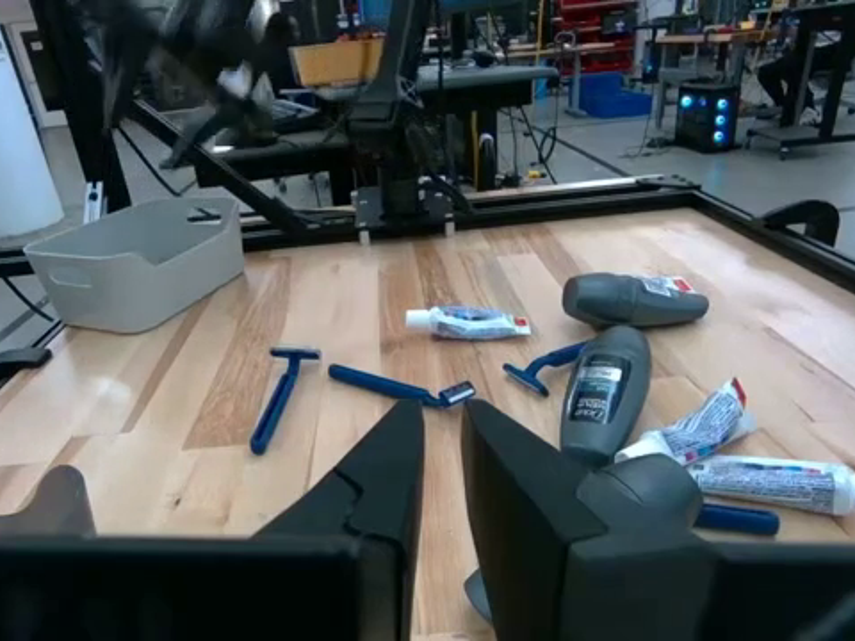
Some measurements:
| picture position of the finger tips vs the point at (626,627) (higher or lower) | higher |
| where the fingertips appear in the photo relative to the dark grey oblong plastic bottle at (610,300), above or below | below |
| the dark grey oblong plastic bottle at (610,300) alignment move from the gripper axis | 16.2 cm right / 8.5 cm down |
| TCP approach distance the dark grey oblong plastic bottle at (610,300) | 33.3 cm |
